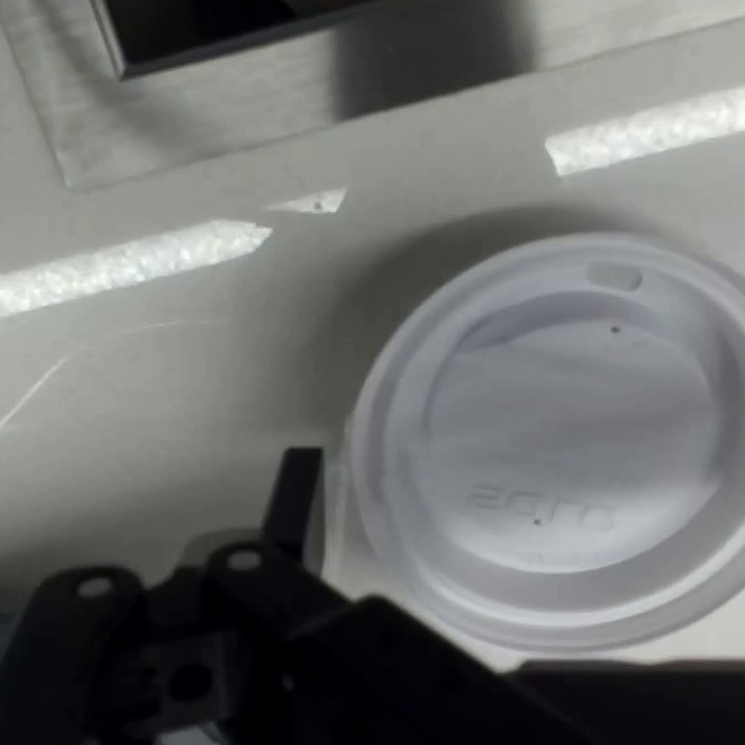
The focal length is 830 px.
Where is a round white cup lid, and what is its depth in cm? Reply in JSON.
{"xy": [586, 432], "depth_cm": 16.4}
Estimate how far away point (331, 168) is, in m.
0.156
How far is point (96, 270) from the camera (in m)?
0.164
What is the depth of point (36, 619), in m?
0.101
